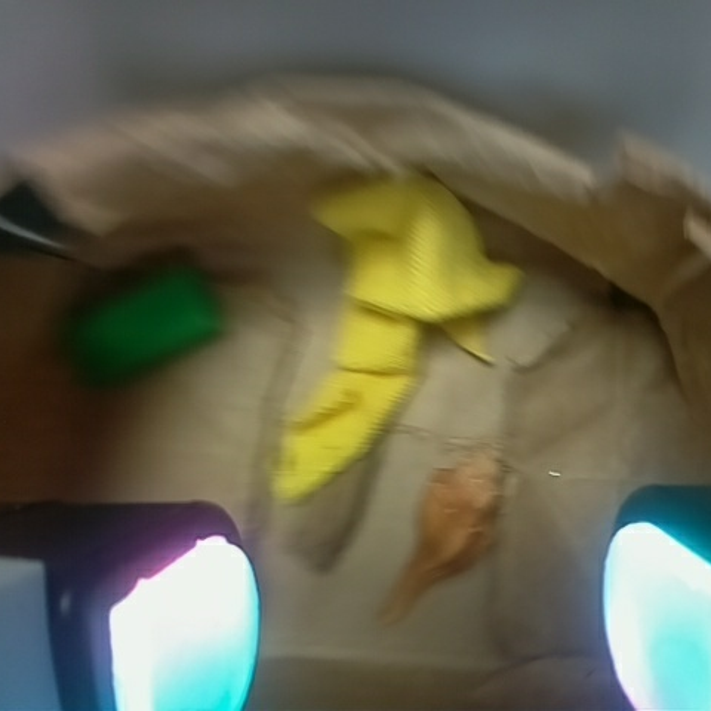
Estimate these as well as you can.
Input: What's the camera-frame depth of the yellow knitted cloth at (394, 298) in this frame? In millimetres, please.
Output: 183 mm or so.
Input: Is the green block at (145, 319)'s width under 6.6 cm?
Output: Yes.
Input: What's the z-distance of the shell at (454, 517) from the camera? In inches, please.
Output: It's roughly 7 in from the lens.
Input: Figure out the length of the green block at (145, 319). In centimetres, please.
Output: Around 7 cm, longest side.
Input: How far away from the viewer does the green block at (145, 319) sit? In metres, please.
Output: I'd estimate 0.20 m.
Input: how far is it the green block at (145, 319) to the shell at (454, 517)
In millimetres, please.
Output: roughly 150 mm
